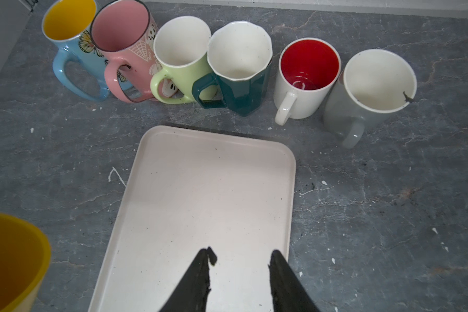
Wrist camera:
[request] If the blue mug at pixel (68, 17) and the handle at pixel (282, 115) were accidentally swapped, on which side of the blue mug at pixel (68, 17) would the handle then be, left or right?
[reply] left
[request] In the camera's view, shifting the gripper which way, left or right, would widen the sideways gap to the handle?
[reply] left
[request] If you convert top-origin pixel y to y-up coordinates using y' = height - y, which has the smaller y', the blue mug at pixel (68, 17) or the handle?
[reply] the handle
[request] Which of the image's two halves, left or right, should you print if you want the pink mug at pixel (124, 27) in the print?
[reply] left
